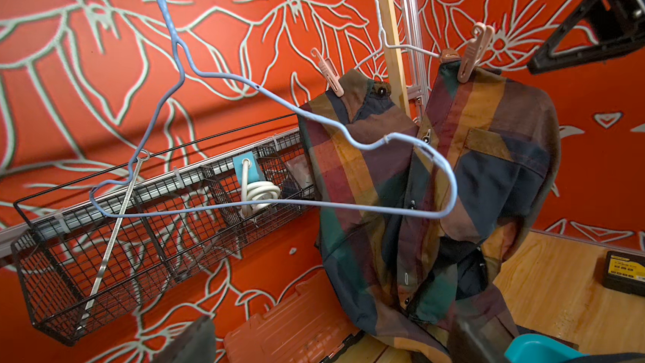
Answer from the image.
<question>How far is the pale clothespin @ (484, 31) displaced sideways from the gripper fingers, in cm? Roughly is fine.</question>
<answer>16 cm right</answer>
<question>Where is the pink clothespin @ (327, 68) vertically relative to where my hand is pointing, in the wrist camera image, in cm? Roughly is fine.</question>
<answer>6 cm up</answer>
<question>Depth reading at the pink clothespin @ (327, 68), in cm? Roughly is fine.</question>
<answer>40 cm</answer>
